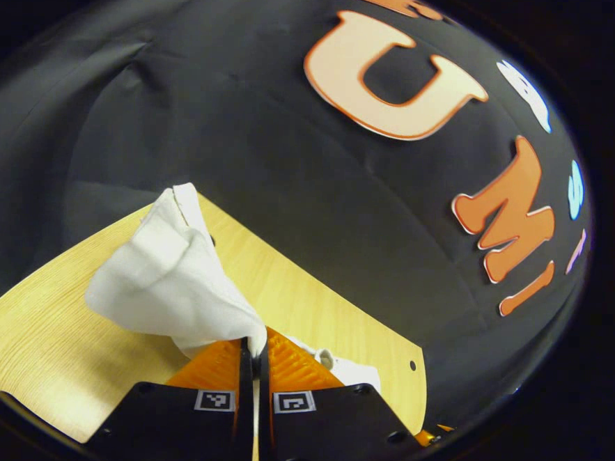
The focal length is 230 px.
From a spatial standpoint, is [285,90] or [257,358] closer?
[257,358]

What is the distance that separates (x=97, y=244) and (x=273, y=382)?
373 mm

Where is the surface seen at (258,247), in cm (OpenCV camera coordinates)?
(-12.1, 4.9, 54.6)

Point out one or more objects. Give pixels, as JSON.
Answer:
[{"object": "white trousers", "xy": [173, 279]}]

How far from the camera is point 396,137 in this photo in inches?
15.11

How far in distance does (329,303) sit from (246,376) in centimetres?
53.2

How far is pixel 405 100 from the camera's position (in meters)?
0.336

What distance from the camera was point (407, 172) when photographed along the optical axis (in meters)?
0.418

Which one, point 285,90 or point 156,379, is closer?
point 156,379

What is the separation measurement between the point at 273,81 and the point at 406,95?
0.263 metres

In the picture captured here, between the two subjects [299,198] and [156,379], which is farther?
[299,198]

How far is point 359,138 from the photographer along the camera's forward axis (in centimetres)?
39.9

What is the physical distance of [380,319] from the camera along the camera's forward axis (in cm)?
69.3

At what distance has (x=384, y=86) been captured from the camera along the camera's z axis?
327 millimetres

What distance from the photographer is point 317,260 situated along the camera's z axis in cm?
58.6

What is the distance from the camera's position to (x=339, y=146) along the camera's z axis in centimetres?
41.5

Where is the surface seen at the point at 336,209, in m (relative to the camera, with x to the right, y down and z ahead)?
(0.067, -0.053, 0.495)

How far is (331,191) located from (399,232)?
196 millimetres
